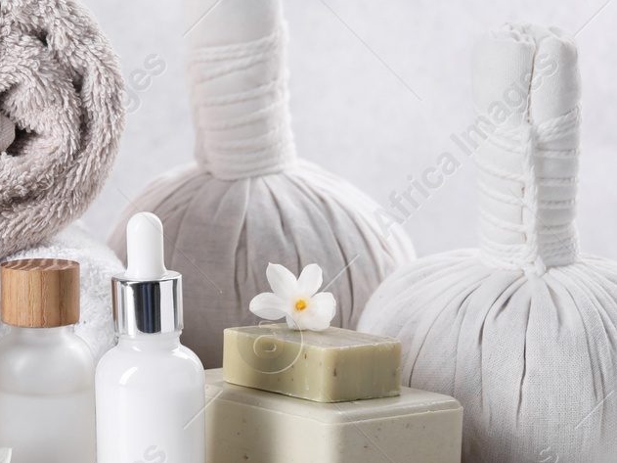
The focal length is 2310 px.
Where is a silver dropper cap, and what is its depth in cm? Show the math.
Pixel: (147, 284)
Opposite edges: (144, 212), (149, 333)
Size in the image = √((149 − 144)² + (333 − 212)²) = 121 px
True size ≈ 3.7 cm
Depth = focal length × true size / size in the image = 2310 × 3.7 / 121 = 70.6 cm
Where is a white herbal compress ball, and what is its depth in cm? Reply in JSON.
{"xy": [540, 299], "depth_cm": 75.6}
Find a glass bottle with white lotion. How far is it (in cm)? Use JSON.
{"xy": [150, 413], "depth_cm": 70.1}
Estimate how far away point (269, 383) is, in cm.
73.3
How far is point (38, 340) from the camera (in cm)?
73.0
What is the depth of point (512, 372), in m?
0.75
